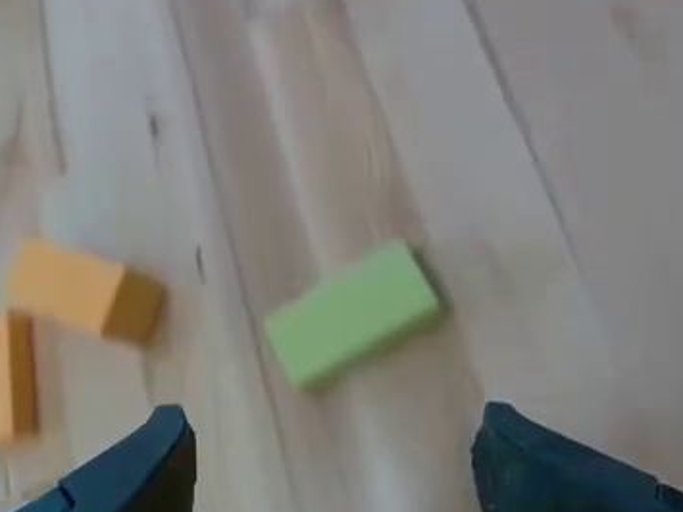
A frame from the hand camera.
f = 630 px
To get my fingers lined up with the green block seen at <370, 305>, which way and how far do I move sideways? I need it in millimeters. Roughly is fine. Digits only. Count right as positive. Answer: 23
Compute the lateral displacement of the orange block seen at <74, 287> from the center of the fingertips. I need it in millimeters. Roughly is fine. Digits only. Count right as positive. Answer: -94
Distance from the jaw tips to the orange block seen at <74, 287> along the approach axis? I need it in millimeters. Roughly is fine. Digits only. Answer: 152
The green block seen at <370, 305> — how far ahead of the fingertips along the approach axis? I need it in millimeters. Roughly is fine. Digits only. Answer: 115
